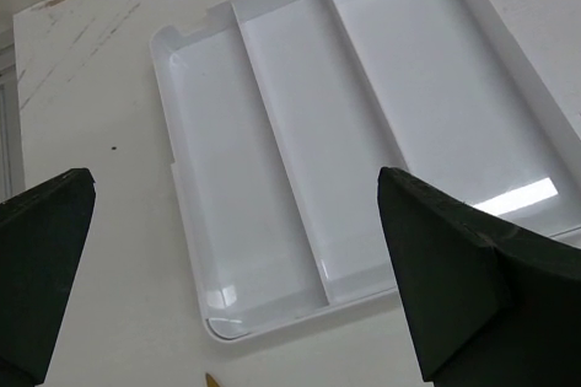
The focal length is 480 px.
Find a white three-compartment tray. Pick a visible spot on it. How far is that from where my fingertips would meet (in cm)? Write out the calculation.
Where the fingertips would meet: pixel (231, 178), depth ≈ 14.9 cm
White three-compartment tray: pixel (371, 60), depth ≈ 39.6 cm
Forward = object depth - fingertip depth = 39.6 - 14.9 = 24.7 cm
Right of the fingertips ≈ 10.6 cm
Down from the fingertips ≈ -7.0 cm
Total distance = √(forward² + right² + down²) = √(24.7² + 10.6² + (-7.0)²) = 27.8 cm
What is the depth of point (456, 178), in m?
0.344
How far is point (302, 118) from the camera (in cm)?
39.3
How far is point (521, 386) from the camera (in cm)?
7.4
